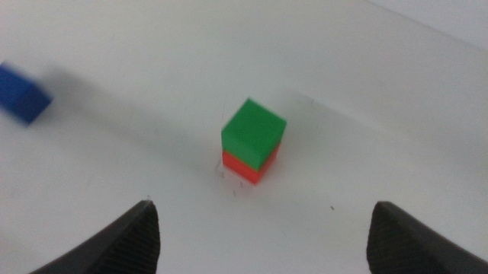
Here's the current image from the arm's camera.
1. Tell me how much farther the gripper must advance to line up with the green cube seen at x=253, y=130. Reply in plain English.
About 22.6 centimeters along the axis.
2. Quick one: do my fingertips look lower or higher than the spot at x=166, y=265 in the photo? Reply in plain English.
The fingertips are higher in the photo.
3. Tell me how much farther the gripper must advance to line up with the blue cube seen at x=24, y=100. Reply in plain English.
About 31.2 centimeters along the axis.
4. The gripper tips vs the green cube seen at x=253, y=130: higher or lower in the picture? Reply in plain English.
In the picture, the gripper tips appear lower than the green cube seen at x=253, y=130.
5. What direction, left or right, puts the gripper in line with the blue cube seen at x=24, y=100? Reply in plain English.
Left for the blue cube seen at x=24, y=100.
